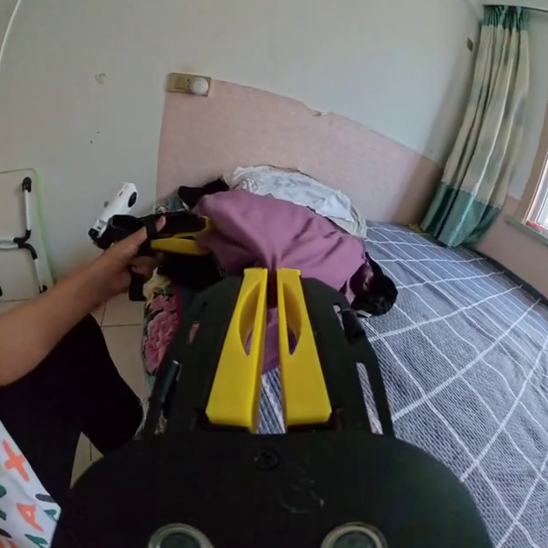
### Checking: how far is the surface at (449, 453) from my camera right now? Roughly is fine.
Around 333 millimetres.

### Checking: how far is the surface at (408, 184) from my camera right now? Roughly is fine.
Around 1667 millimetres.

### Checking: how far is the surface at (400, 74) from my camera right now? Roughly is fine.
Around 1127 millimetres.

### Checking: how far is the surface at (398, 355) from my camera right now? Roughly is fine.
Around 555 millimetres.

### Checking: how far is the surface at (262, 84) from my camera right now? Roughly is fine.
Around 978 millimetres.

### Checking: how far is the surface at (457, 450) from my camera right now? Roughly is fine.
Around 338 millimetres.

